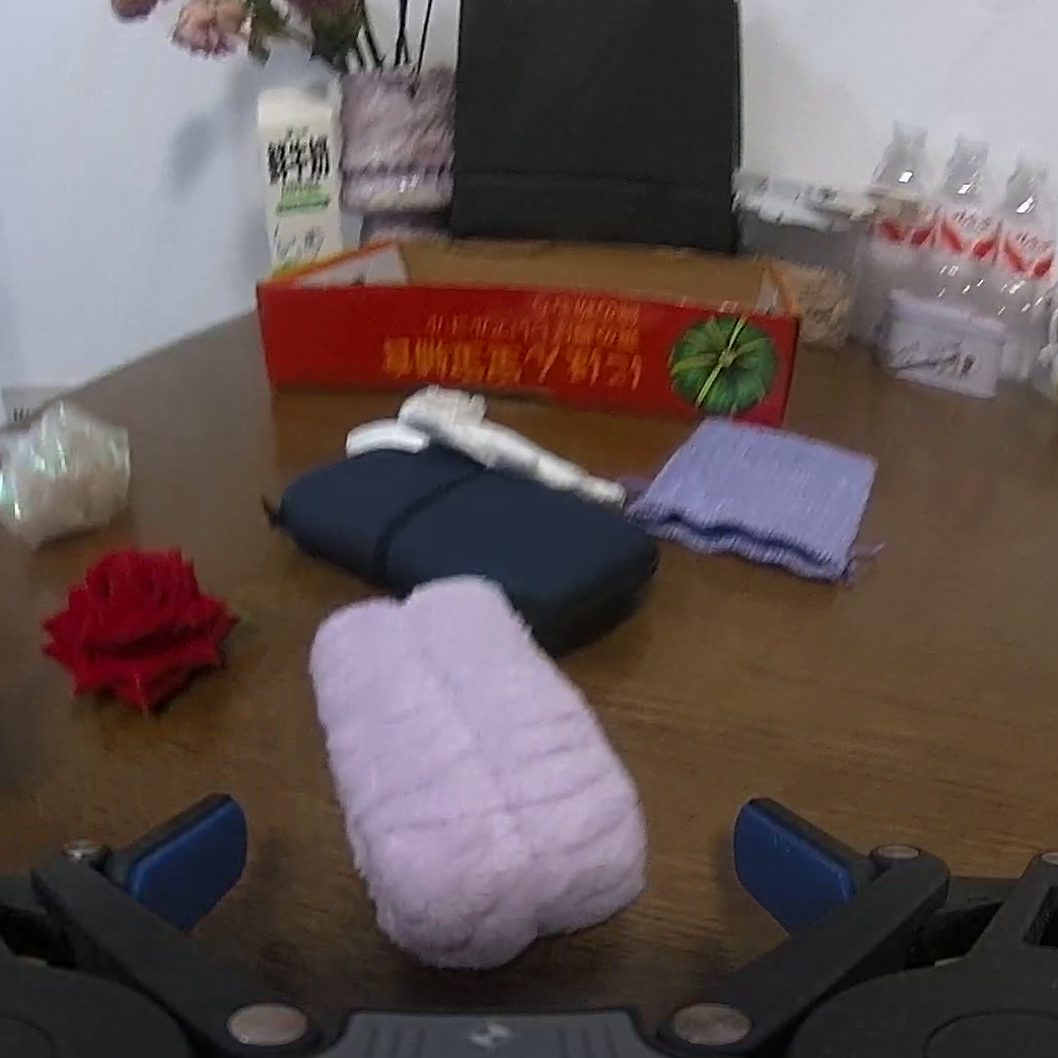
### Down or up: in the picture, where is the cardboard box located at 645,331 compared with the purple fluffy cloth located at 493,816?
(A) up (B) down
(A) up

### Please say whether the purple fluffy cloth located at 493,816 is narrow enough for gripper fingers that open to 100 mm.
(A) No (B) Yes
(B) Yes

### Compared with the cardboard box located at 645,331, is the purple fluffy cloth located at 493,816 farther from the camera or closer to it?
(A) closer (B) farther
(A) closer

